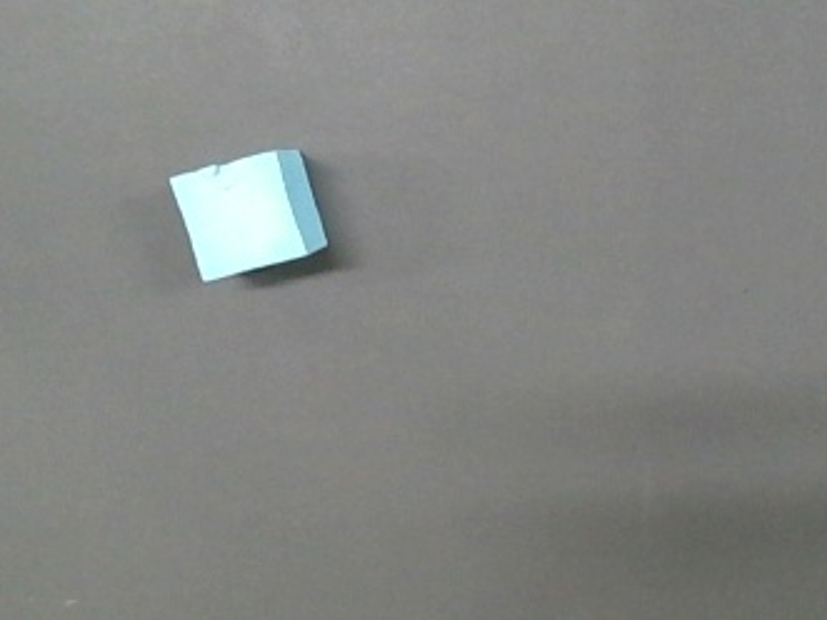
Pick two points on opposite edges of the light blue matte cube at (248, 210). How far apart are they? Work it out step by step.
Real size ≈ 5.7 cm
Opposite edges: (235, 162), (263, 266)
Size in the image = √((263 − 235)² + (266 − 162)²) = 108 px
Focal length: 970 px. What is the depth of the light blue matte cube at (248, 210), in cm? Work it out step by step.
Depth = focal length × real size ÷ size in the image = 970 × 5.7 ÷ 108 = 51.2 cm
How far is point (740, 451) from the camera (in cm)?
60.5
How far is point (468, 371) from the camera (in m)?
0.60
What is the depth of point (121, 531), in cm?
61.9
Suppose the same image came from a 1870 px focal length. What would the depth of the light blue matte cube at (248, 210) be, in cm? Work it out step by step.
Depth = focal length × real size ÷ size in the image = 1870 × 5.7 ÷ 108 = 98.7 cm
